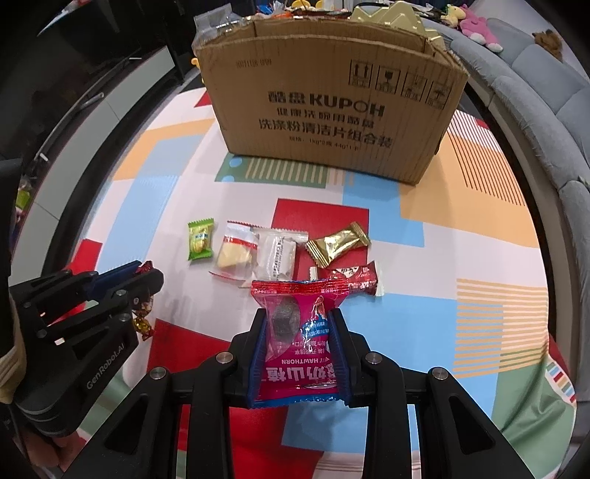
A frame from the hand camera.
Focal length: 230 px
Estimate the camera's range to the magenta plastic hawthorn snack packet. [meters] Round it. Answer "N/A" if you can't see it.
0.09 meters.
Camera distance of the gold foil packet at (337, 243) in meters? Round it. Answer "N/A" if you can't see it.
0.20 meters.
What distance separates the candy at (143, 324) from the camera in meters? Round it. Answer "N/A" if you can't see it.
0.14 meters.
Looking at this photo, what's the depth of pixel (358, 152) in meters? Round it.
0.21 meters.
